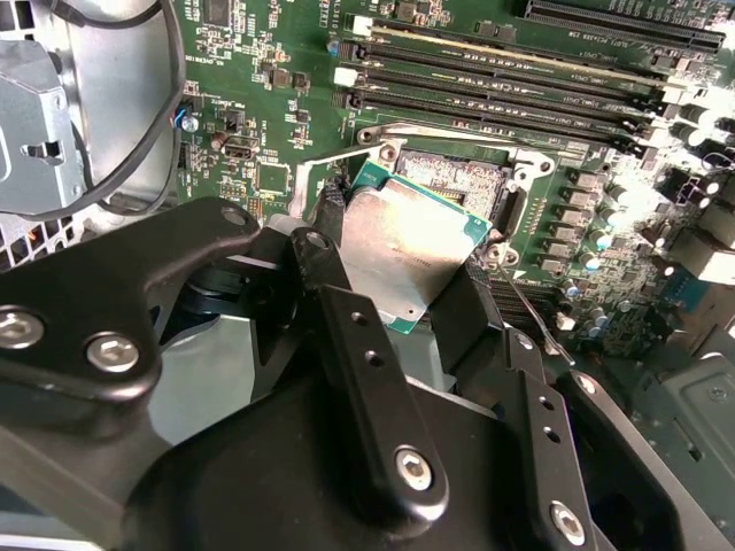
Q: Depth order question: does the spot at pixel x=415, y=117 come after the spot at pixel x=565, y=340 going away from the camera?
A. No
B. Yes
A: A
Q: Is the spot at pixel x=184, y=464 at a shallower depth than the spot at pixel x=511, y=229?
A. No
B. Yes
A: B
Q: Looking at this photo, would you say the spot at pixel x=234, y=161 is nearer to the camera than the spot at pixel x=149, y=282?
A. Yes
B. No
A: B
